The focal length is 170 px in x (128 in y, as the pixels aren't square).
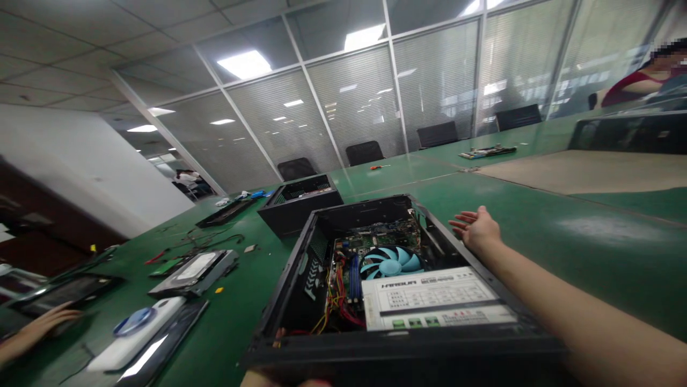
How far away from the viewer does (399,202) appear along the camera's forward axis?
1.487ft

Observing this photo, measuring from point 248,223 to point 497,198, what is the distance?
107.6cm

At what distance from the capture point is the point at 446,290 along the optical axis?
0.179 meters

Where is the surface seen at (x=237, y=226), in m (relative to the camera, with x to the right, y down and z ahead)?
(-0.564, 0.190, 0.871)

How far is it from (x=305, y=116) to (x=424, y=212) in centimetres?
899.3

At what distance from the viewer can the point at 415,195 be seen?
72.2cm

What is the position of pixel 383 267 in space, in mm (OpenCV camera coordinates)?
(68, 164, 303)

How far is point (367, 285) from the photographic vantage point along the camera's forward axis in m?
0.208

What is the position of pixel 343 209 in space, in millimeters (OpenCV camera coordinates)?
(-8, 36, 465)

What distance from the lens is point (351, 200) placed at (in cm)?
87.2

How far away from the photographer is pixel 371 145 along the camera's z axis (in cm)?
242.5

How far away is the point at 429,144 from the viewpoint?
2.067 m

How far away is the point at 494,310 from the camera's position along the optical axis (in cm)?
15.2

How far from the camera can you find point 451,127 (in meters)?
2.075
